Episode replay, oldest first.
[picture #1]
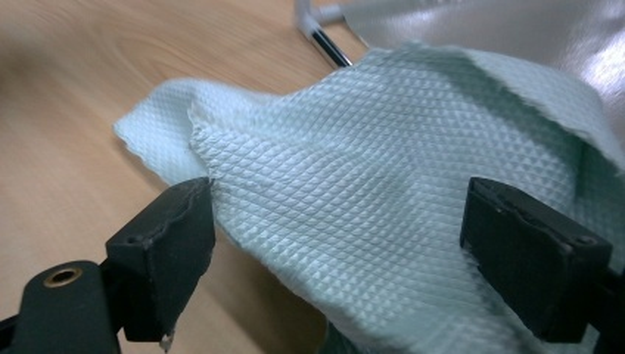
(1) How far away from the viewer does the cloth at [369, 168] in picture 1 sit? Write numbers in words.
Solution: four inches
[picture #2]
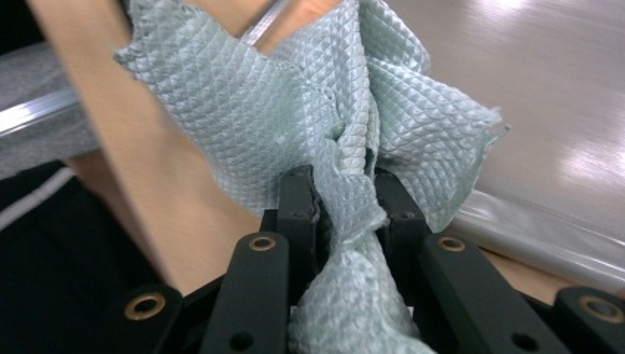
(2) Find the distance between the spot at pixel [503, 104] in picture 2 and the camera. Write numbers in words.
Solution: six inches
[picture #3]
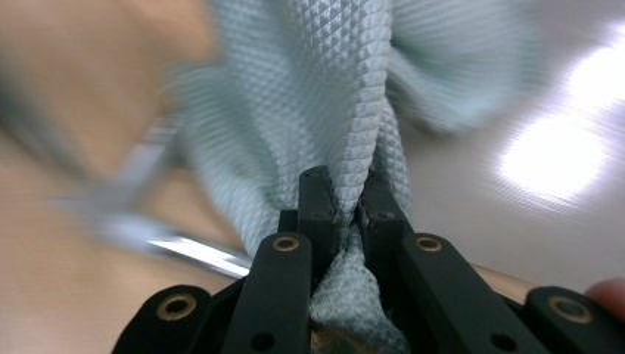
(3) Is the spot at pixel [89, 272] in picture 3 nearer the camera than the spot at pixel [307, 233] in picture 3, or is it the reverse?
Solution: the spot at pixel [307, 233] in picture 3
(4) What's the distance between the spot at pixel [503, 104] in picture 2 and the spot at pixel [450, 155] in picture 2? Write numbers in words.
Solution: four inches
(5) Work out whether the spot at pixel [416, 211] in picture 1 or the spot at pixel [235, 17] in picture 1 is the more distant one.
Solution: the spot at pixel [235, 17] in picture 1
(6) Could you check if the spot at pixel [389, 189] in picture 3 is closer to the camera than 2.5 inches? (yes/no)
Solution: no
